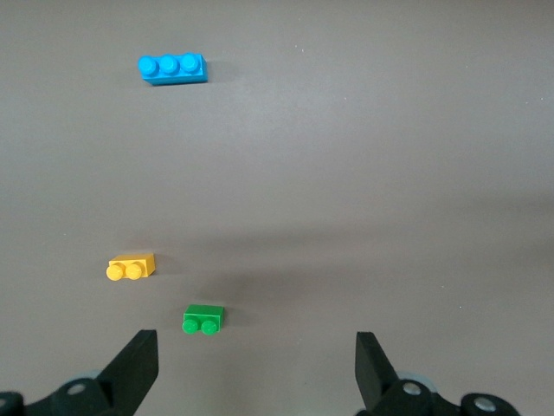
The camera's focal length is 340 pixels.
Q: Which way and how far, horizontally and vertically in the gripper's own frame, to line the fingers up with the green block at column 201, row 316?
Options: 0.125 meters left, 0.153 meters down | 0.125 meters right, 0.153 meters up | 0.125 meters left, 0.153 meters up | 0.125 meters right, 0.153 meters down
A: 0.125 meters left, 0.153 meters down
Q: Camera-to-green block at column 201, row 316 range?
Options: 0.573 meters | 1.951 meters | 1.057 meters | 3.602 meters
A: 0.573 meters
